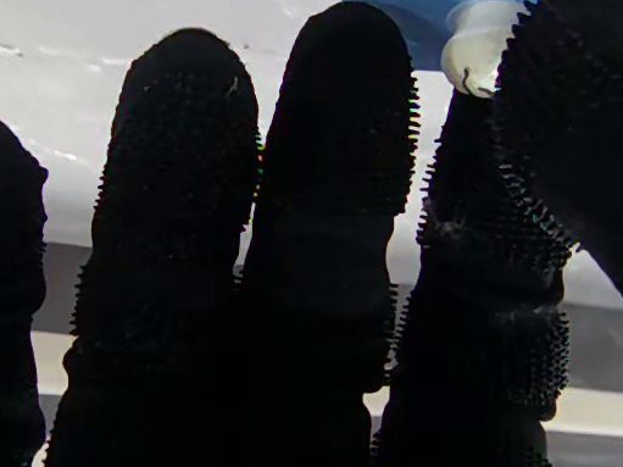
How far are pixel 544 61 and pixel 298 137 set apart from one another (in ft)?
0.107

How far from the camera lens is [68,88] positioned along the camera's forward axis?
0.167 m

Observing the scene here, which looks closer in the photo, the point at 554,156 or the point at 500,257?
the point at 554,156

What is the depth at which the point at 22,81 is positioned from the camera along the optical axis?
16.1 centimetres

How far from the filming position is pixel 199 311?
0.091 m

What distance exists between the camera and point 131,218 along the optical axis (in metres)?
0.088

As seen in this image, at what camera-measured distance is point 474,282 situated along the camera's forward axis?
103mm

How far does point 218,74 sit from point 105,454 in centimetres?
5.2

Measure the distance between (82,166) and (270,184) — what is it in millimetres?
170

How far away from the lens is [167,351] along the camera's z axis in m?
0.089

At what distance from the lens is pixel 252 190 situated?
9.5 centimetres

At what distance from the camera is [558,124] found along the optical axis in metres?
0.072

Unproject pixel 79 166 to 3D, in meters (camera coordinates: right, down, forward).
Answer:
(-0.088, -0.025, 0.244)

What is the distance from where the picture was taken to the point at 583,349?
0.684 meters

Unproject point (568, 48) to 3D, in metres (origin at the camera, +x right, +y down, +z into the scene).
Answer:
(0.027, -0.020, 0.073)

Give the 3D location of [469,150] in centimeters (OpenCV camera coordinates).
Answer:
(2.3, -1.2, 10.0)

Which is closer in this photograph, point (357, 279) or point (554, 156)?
point (554, 156)

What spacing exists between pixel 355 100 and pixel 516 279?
3.6 centimetres

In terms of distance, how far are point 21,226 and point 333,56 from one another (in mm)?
52

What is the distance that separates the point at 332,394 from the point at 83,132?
0.141 m
